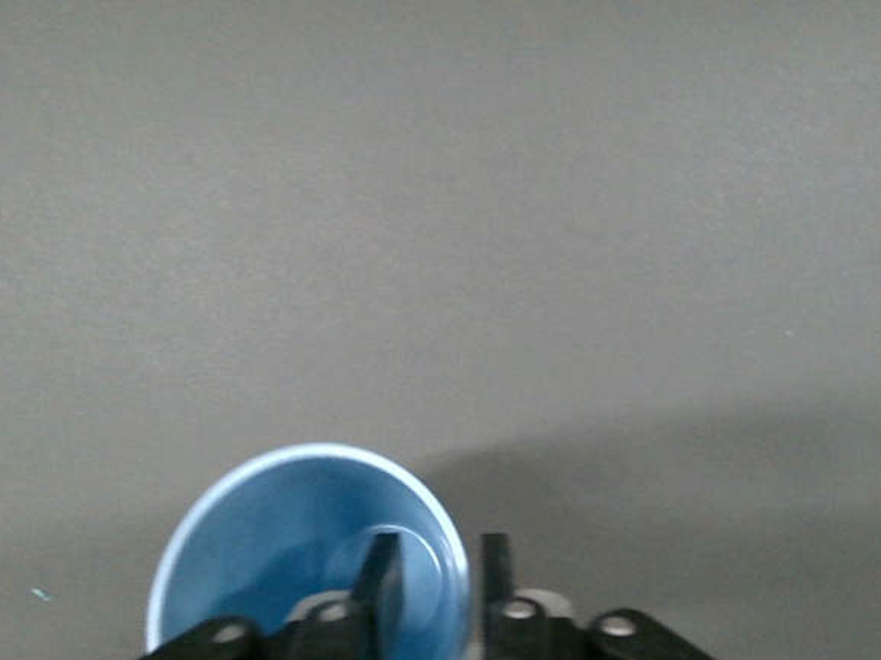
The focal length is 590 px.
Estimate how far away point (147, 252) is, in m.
0.241
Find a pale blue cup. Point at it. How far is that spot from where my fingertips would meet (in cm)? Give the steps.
Where the fingertips would meet: pixel (442, 593), depth ≈ 16.4 cm
Pale blue cup: pixel (269, 546), depth ≈ 18.5 cm
Ahead = object depth - fingertip depth = 18.5 - 16.4 = 2.1 cm
Right of the fingertips ≈ -5.6 cm
Down from the fingertips ≈ -0.7 cm
Total distance = √(ahead² + right² + down²) = √(2.1² + (-5.6)² + (-0.7)²) = 6.0 cm
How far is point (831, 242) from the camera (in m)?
0.237
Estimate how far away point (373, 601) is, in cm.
12.6
